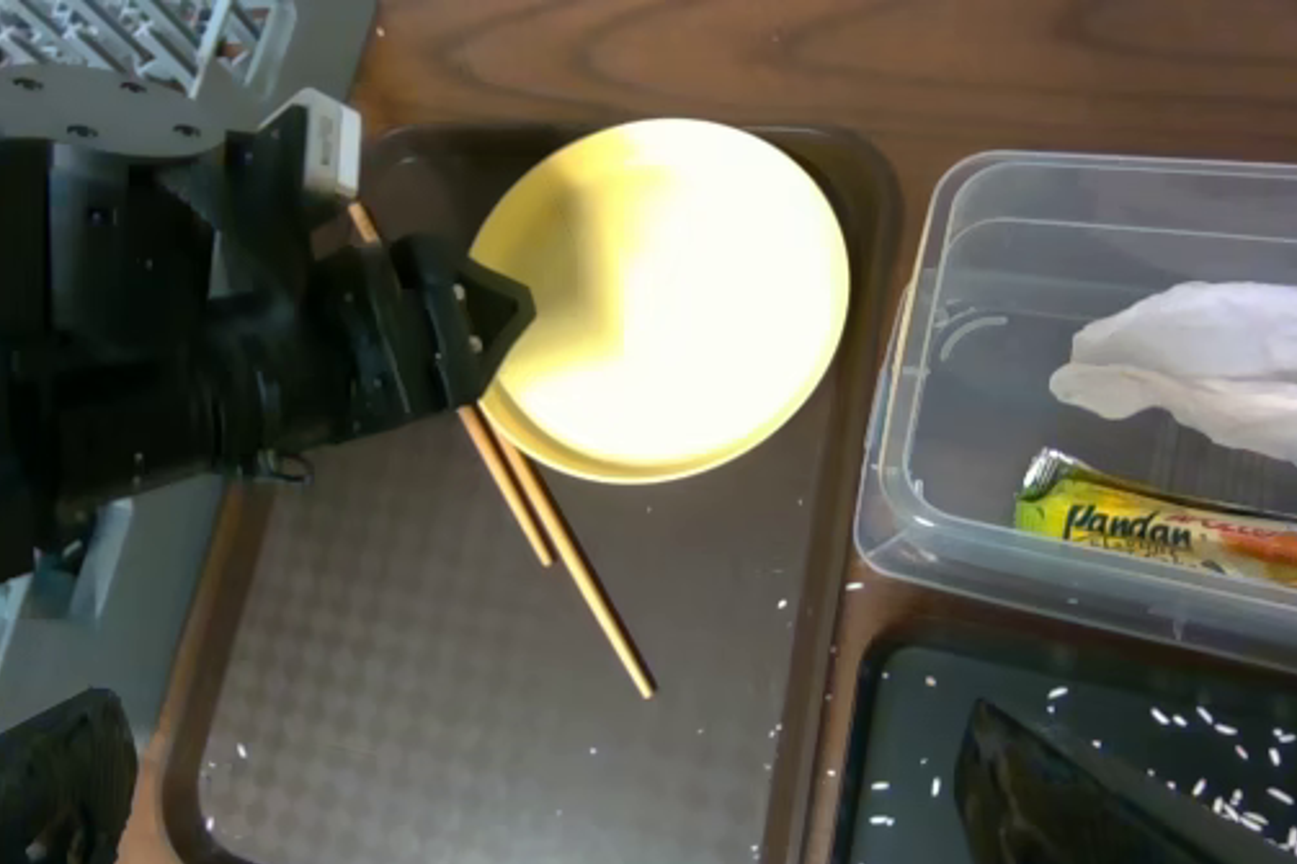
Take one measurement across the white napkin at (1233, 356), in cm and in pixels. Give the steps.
Physical size ≈ 5.5 cm
Endpoints: (1209, 433), (1257, 284)
Size in pixels = √((1257 − 1209)² + (433 − 284)²) = 157 px
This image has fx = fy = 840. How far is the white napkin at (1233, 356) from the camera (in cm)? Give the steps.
Distance = focal length × physical size / size in pixels = 840 × 5.5 / 157 = 29.4 cm
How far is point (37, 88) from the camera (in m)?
0.212
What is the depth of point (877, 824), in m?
0.322
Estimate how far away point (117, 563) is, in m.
0.402
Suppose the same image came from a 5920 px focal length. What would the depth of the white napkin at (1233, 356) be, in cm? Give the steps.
Distance = focal length × physical size / size in pixels = 5920 × 5.5 / 157 = 207.4 cm
